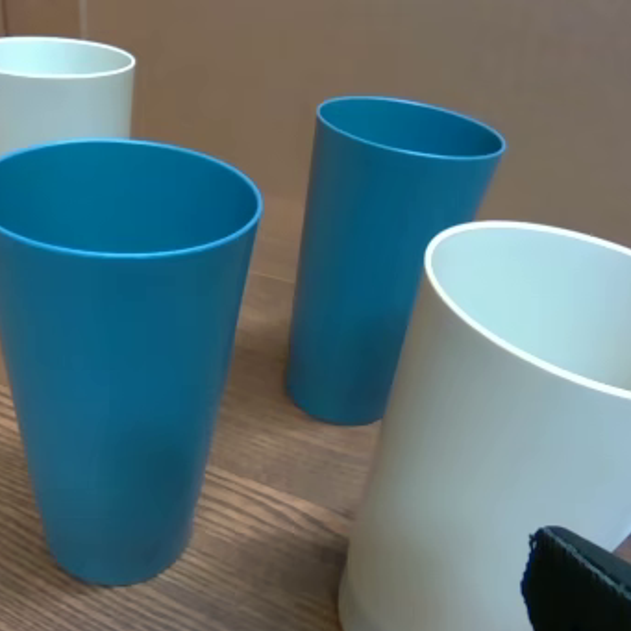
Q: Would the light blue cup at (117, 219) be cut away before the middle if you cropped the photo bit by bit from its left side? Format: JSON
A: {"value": "yes"}
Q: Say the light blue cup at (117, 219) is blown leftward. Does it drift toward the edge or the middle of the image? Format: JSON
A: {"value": "the edge"}
